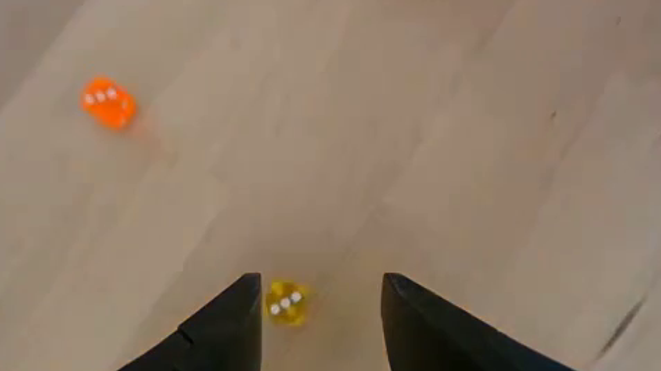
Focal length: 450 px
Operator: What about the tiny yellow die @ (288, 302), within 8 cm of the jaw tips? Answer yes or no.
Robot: Yes.
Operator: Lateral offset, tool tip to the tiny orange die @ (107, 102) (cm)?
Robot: 7.0 cm to the left.
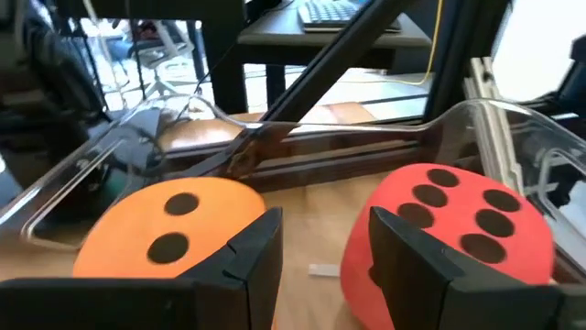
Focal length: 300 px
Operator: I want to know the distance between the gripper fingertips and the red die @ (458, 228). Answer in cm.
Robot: 6.9 cm.
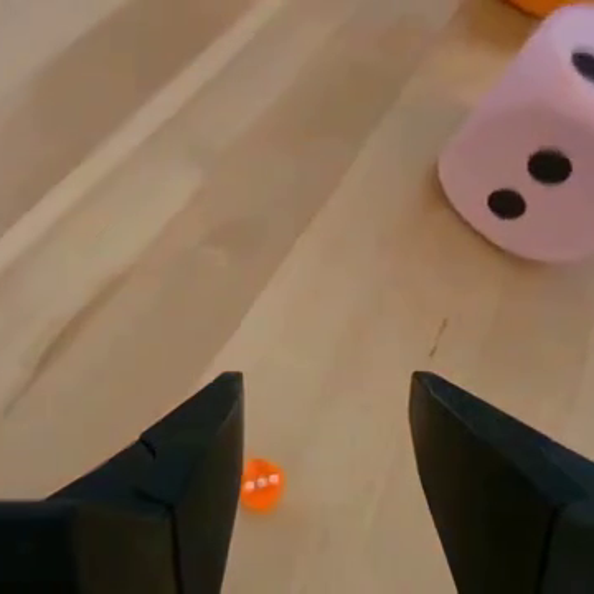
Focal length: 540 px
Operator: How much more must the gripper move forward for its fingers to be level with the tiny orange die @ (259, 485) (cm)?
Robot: 5.3 cm.
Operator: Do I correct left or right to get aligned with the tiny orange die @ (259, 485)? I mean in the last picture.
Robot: Left.
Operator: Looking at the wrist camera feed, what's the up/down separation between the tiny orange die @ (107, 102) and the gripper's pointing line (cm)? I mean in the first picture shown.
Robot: 3.9 cm up.
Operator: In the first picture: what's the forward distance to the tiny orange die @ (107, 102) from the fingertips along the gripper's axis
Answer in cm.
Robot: 6.6 cm.
